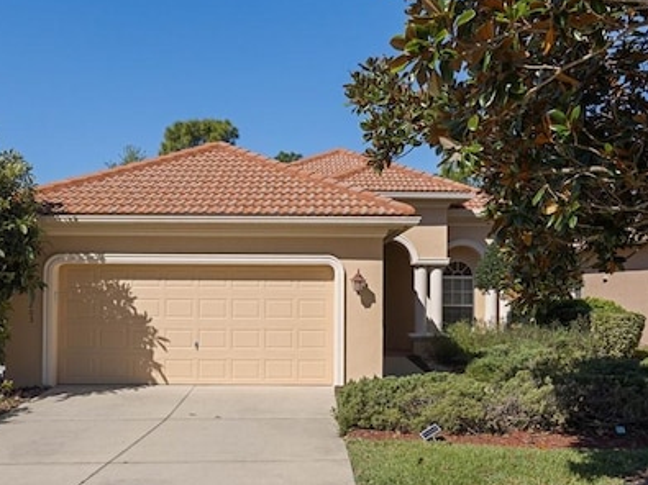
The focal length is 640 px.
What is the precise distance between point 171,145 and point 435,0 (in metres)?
40.2

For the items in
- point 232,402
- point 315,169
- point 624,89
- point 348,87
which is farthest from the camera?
point 315,169

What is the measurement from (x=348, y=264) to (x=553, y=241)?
6.37 metres

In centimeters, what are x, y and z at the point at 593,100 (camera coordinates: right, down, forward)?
(236, -124, 569)

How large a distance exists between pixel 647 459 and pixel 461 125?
4561 millimetres

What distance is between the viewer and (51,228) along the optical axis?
11613 millimetres

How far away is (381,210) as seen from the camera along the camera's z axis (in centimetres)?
1174

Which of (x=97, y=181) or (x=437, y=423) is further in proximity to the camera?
(x=97, y=181)

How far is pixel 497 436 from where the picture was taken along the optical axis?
7.94 m

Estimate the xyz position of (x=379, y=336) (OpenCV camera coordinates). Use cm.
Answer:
(104, 177, 1179)

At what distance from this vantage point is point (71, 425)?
874cm

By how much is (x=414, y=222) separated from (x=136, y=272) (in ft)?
17.3

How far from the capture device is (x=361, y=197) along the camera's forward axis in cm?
1248

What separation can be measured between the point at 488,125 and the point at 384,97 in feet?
7.26

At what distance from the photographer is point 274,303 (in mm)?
12038

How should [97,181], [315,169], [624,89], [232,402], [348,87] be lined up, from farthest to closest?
1. [315,169]
2. [97,181]
3. [232,402]
4. [348,87]
5. [624,89]

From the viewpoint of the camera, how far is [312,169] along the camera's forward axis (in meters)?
20.6

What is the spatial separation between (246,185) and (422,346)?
6821mm

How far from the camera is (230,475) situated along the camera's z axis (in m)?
6.39

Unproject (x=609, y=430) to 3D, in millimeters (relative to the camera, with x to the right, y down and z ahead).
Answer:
(3674, 2421, 8105)

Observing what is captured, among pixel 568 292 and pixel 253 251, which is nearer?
pixel 568 292

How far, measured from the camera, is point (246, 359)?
11.9m

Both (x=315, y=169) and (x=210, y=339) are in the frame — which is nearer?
(x=210, y=339)
